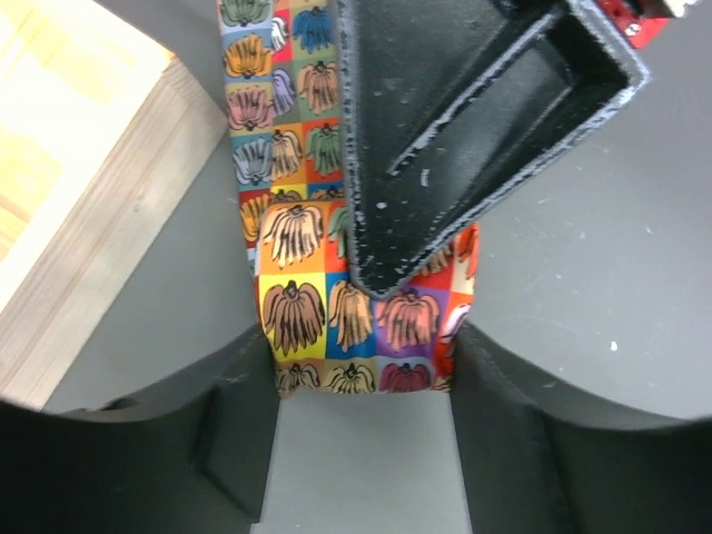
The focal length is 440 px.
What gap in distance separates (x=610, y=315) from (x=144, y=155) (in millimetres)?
178

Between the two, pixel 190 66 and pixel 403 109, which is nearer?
pixel 403 109

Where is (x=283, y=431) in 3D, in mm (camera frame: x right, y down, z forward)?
(-31, 64, 169)

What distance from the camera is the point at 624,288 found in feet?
0.559

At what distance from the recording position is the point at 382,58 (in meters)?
0.091

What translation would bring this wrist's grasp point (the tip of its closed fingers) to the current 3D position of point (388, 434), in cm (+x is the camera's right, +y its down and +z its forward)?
(1.0, 4.6, 1.9)

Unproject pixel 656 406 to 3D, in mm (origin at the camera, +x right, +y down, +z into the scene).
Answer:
(115, 54, 168)

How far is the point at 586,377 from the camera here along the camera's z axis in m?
0.169

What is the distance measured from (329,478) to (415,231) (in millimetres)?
111

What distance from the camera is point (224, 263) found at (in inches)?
6.80

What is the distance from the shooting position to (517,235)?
17.2 cm

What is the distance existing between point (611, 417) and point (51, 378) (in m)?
0.187

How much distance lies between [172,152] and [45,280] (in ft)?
0.186

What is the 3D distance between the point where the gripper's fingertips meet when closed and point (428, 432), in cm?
5.5

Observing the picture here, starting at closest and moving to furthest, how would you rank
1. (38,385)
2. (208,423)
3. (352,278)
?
(208,423) < (352,278) < (38,385)

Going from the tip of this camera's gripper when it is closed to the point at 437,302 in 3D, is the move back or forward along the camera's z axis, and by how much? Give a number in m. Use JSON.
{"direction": "back", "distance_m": 0.029}

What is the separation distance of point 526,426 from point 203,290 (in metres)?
0.140

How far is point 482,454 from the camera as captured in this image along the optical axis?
0.091 meters

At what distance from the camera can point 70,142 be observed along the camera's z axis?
0.172 metres

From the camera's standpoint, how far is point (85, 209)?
126mm

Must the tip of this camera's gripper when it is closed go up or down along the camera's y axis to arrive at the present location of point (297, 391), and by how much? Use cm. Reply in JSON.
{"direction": "down", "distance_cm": 2.9}

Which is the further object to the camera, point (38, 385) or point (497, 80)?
point (38, 385)

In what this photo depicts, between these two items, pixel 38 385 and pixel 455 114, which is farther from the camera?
pixel 38 385

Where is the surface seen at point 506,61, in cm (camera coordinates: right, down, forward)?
(2.9, -4.1, 8.6)

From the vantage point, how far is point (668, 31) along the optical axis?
0.573ft

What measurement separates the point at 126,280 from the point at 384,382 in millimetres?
114

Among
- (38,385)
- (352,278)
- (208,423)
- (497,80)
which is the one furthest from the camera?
(38,385)
